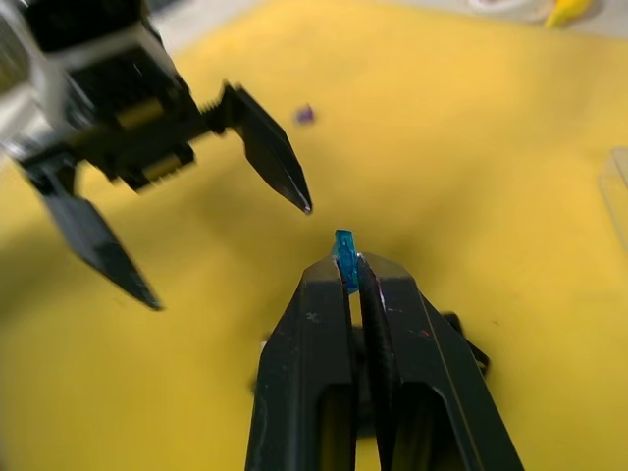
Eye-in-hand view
Now find how far the blue fuse at (344, 244) is from the spot at (45, 106). Tell me briefly.
Answer: Looks like 5.6 in.
Compute the depth of the blue fuse at (344, 244) in camera coordinates. Answer in a sentence.
Answer: I'd estimate 4.2 in.
Depth reading at the spot at (484, 364)? Answer in a sentence.
Answer: I'd estimate 6.7 in.
At what distance from the camera does the spot at (469, 379) appear? Tell me briefly.
Answer: Depth: 2.4 in.
Please tell me the depth of the spot at (49, 117) as seen from the camera. Answer in a sentence.
Answer: It's about 6.2 in away.
How far from the camera would you say the spot at (45, 106) is? Answer in a sentence.
Answer: That's 6.2 in.
I'd like the distance from the camera to the spot at (89, 126). Tell me briefly.
Answer: 6.1 in, roughly.
